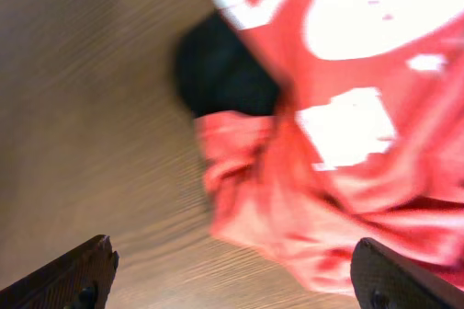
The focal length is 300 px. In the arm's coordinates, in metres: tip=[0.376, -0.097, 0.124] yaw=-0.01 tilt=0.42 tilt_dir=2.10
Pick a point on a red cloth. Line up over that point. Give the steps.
Red cloth: pixel (432, 197)
Spot straight below the gripper: (268, 186)
Gap right in the picture ≈ 0.098 m
Gap up in the picture ≈ -0.002 m
Picture right, in the arm's axes = (cos(yaw), sin(yaw)) = (cos(-0.01), sin(-0.01)) = (1.000, -0.010)
Picture up, in the arm's axes = (-sin(yaw), cos(yaw)) = (0.010, 1.000)
Move = gap right * picture right + gap up * picture up = 0.098 * (1.000, -0.010) + (-0.002) * (0.010, 1.000) = (0.098, -0.003) m
Target = tip + move = (0.376, -0.097) + (0.098, -0.003) = (0.474, -0.100) m
Distance to move = sqrt(0.098^2 + (-0.003)^2) = 0.098 m
Lined up already (within 0.02 m)? 0.098 >= 0.02, so no
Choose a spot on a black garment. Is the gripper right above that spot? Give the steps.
Black garment: pixel (223, 82)
Spot straight below the gripper: (268, 186)
Gap right in the picture ≈ -0.036 m
Gap up in the picture ≈ 0.071 m
Picture right, in the arm's axes = (cos(yaw), sin(yaw)) = (cos(-0.01), sin(-0.01)) = (1.000, -0.010)
Picture up, in the arm's axes = (-sin(yaw), cos(yaw)) = (0.010, 1.000)
Move = gap right * picture right + gap up * picture up = -0.036 * (1.000, -0.010) + 0.071 * (0.010, 1.000) = (-0.035, 0.071) m
Target = tip + move = (0.376, -0.097) + (-0.035, 0.071) = (0.341, -0.026) m
Distance to move = sqrt((-0.035)^2 + 0.071^2) = 0.079 m
Lined up (within 0.02 m)? 0.079 >= 0.02, so no
